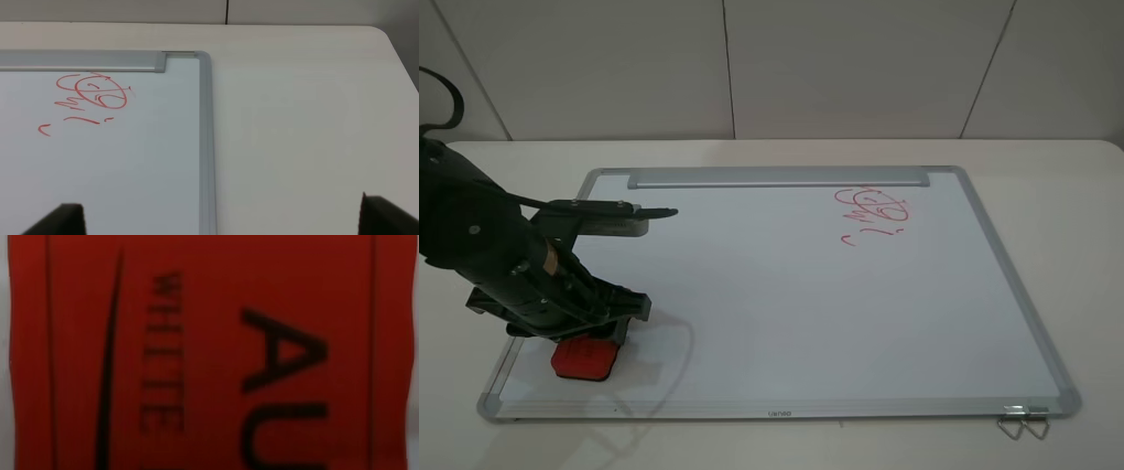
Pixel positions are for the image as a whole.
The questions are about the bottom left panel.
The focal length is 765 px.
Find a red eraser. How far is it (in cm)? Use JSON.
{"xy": [209, 400], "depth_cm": 10.2}
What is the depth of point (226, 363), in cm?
10.1
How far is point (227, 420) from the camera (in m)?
0.102
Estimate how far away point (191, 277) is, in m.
0.100
